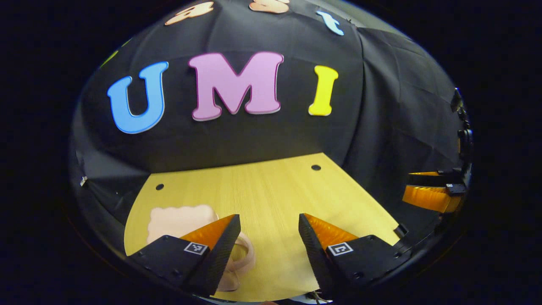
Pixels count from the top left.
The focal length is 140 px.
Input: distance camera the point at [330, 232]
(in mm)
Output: about 81 millimetres
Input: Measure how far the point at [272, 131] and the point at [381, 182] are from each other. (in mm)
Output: about 822 millimetres
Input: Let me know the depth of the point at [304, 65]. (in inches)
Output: about 15.8 inches
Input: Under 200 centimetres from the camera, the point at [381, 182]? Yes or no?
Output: yes
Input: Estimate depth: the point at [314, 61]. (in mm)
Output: about 391 millimetres
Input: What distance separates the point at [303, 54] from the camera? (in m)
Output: about 0.372 metres
